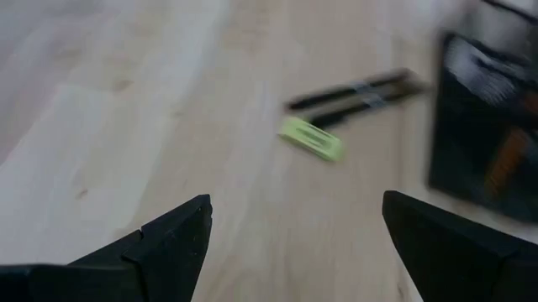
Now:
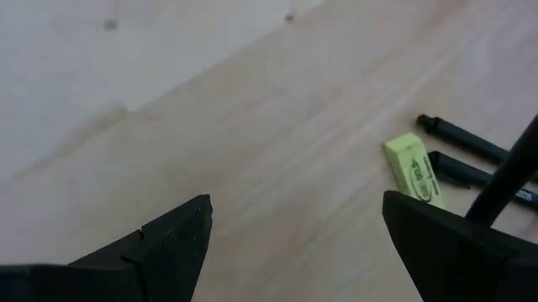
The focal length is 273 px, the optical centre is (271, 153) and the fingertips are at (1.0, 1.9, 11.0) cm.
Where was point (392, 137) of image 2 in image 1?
[280, 126]
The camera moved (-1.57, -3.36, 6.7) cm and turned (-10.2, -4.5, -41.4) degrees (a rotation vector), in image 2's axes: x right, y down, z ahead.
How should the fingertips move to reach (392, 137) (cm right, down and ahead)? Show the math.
Same point in image 1: (280, 126)
Lens distortion: small
Corrected for the turn = (280, 126) rotated by (10.2, 4.5, 41.4) degrees = (334, 100)
Parallax in x = 334 − 392 = -58 px
Pixels from centre = 334 − 271 = 63 px
Depth = (focal length × move right − pixels from centre × move ahead) ÷ parallax = (273 × (-1.57) − 63 × 6.7) ÷ (-58) = (-428.61 − 422.1) ÷ (-58) = -850.71 ÷ (-58) = 14.7 cm
Right of the camera = (x − centre x) × depth ÷ focal length = (392 − 271) × 14.7 ÷ 273 = 6.5 cm
Down from the camera = (y − centre y) × depth ÷ focal length = (137 − 153) × 14.7 ÷ 273 = -0.9 cm
Offset = (right, down, depth) − fingertips = (6.5, -0.9, 14.7) − (1.0, 1.9, 11.0) = (5.5, -2.8, 3.7) cm
If I closed now, would that point be between the fingertips? no
